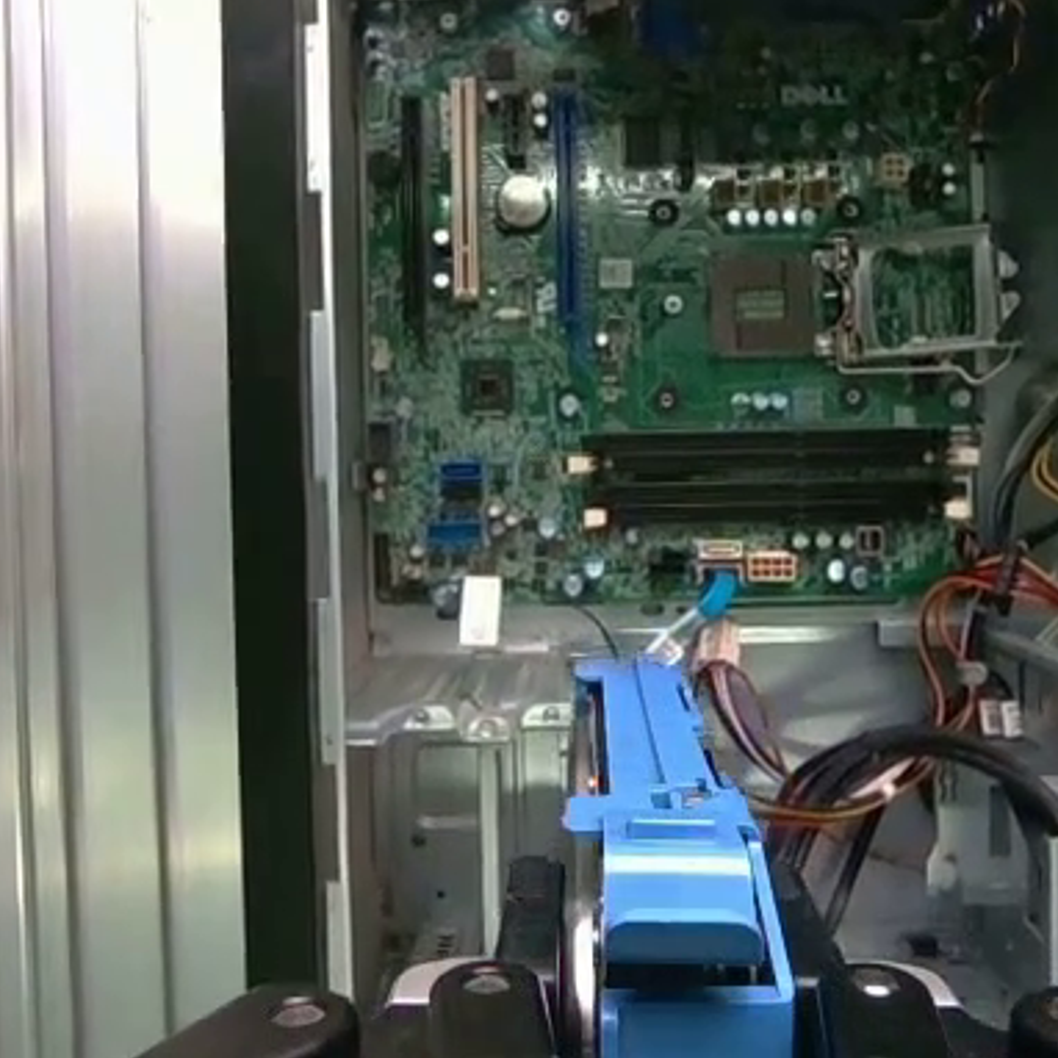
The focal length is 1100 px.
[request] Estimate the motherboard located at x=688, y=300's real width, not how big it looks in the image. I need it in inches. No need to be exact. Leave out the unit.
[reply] 10
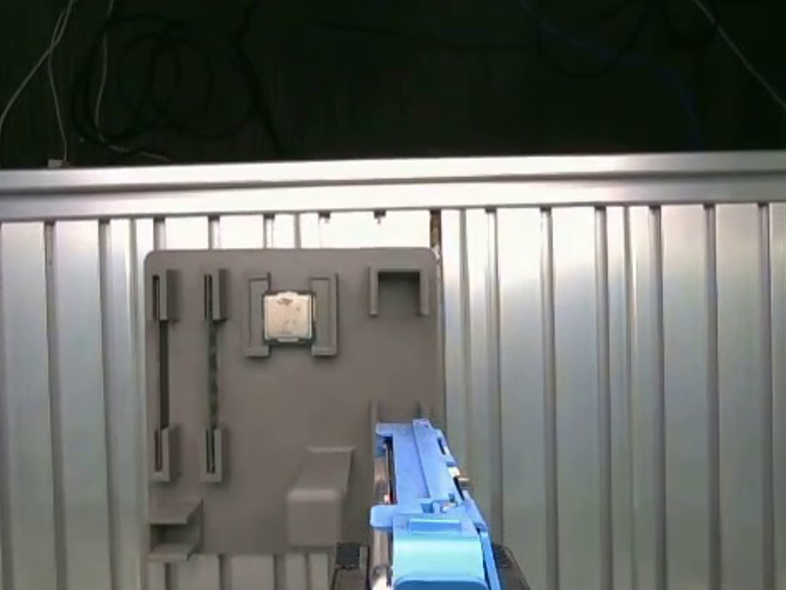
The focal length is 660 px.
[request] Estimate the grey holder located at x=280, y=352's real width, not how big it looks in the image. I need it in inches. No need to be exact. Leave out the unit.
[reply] 8
